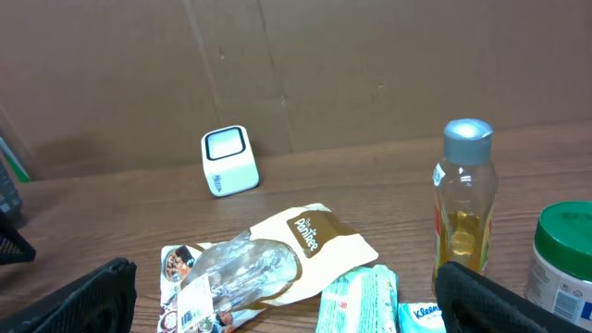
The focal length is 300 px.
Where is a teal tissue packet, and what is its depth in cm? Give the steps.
Position in the image: (358, 299)
Endpoints: (321, 298), (397, 298)
Size in pixels = 397 - 321 = 76 px
Actual size ≈ 6.6 cm
Depth = focal length × actual size / size in pixels = 300 × 6.6 / 76 = 26.1 cm
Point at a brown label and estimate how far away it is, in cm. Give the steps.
Position in the image: (315, 227)
Endpoints: (297, 240), (336, 219)
Size in pixels = √((336 - 297)² + (240 - 219)²) = 44 px
Actual size ≈ 5.3 cm
Depth = focal length × actual size / size in pixels = 300 × 5.3 / 44 = 36.1 cm
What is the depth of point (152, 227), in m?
0.496
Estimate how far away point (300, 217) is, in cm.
37.3
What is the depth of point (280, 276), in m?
0.301
